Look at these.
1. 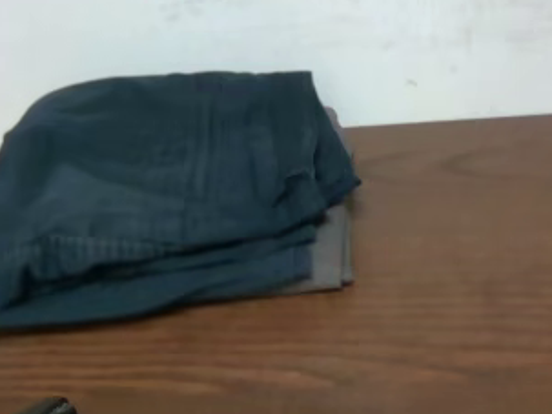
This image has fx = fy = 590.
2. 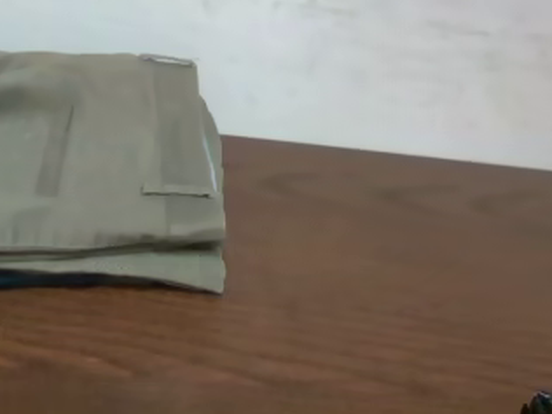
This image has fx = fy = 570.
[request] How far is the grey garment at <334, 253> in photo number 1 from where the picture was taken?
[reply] 39.8 centimetres.
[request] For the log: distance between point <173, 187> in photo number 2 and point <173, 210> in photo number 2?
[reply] 2.1 centimetres.
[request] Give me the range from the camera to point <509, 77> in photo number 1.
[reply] 55.1 centimetres.
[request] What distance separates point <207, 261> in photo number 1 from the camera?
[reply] 39.8 centimetres.
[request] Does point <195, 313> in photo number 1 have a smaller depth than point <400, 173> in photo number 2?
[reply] Yes.
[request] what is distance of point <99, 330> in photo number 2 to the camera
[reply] 33.6 centimetres.
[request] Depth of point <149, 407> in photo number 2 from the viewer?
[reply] 29.4 centimetres.
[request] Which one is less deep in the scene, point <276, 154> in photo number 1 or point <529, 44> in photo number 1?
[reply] Point <276, 154> in photo number 1.
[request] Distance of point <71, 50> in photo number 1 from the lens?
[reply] 59.9 centimetres.
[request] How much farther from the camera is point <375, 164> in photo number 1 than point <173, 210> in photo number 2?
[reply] 16.2 centimetres.
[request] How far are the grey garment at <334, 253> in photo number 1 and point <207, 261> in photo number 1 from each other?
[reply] 8.4 centimetres.
